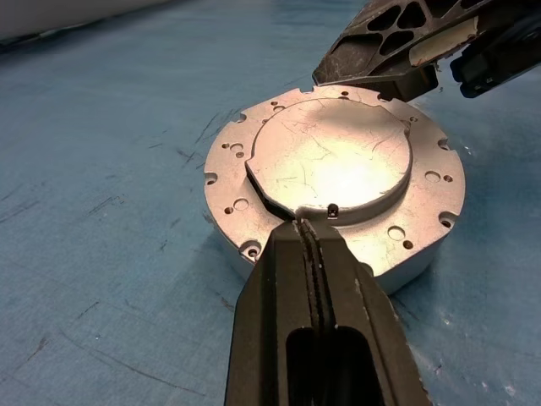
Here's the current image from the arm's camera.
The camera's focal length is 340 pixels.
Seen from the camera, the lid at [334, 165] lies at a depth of 118mm.
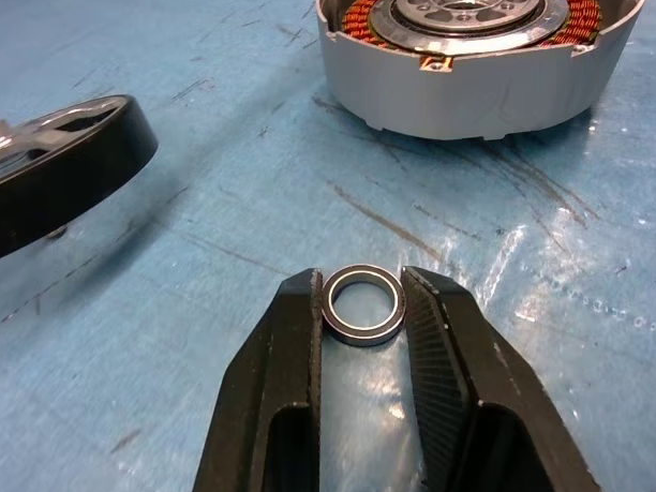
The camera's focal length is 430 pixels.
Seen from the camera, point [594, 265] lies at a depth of 102mm.
